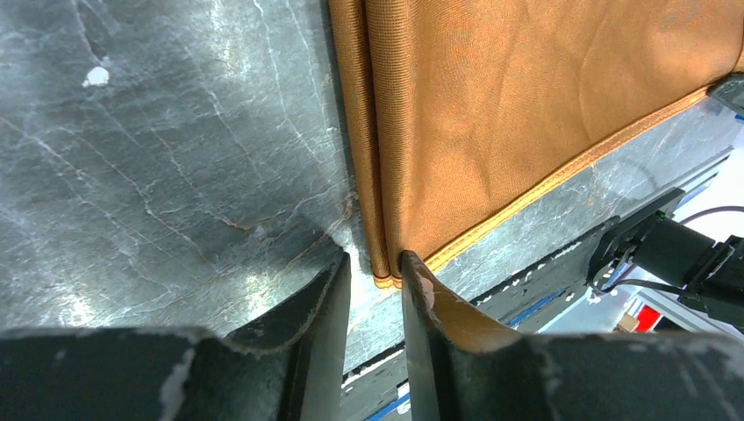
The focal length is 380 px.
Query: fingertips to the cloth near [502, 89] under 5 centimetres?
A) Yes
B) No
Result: B) No
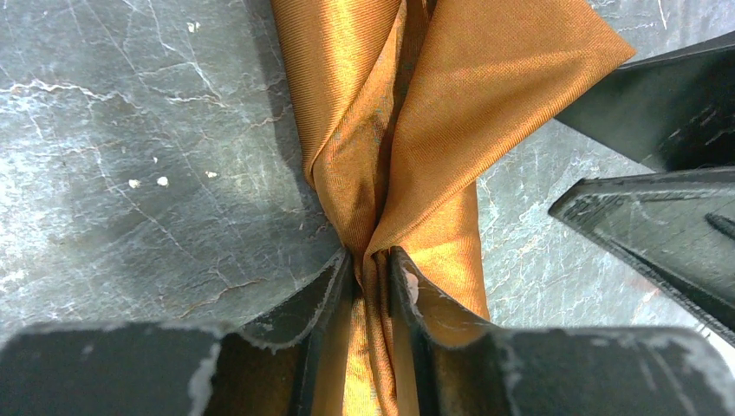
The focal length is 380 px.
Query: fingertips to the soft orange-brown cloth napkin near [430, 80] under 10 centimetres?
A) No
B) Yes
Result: B) Yes
